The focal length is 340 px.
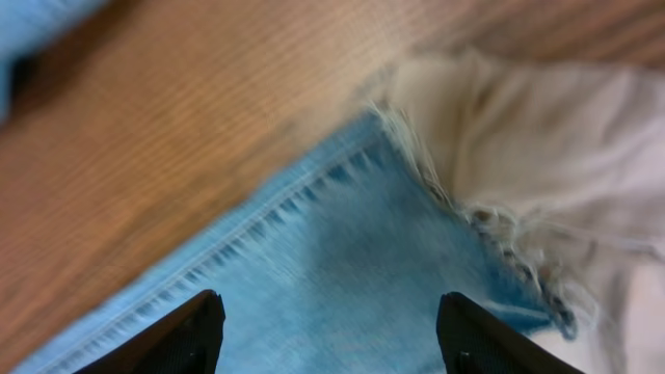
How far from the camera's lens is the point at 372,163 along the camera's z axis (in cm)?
15.9

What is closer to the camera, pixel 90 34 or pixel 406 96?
pixel 406 96

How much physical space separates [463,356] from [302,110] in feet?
0.40

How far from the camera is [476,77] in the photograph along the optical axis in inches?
5.45

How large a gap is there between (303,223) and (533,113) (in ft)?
0.38

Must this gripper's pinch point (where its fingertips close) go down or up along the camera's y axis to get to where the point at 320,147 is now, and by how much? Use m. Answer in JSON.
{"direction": "up", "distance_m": 0.054}

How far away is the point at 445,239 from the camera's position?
0.522ft

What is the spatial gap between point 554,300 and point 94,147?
0.842 feet

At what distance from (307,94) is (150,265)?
0.15 metres

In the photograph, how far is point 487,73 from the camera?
0.14 metres

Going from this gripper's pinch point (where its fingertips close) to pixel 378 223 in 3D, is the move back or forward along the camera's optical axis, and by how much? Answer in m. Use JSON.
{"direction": "forward", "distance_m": 0.072}

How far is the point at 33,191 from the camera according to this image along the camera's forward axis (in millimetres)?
224

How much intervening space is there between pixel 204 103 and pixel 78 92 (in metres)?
0.08

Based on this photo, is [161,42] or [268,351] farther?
[268,351]

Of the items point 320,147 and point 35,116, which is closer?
point 320,147

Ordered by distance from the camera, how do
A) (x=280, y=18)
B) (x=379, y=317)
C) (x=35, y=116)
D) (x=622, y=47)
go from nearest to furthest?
(x=622, y=47) < (x=280, y=18) < (x=379, y=317) < (x=35, y=116)

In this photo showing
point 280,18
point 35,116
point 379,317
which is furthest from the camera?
point 35,116

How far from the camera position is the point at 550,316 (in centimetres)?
14.8

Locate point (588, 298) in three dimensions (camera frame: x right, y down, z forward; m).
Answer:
(0.106, 0.046, 0.136)

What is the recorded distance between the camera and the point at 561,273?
14.1 centimetres

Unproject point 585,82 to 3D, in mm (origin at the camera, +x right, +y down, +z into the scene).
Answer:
(96, -39, 125)

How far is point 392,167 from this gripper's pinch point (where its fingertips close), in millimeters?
82

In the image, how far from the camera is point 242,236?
19.0 centimetres

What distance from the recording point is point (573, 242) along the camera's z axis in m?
0.14

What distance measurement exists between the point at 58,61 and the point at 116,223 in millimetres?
100

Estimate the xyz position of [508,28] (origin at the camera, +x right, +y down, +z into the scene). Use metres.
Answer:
(0.070, -0.062, 0.131)

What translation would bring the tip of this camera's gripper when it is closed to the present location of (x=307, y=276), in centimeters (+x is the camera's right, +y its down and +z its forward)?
(-1.2, 1.5, 9.1)
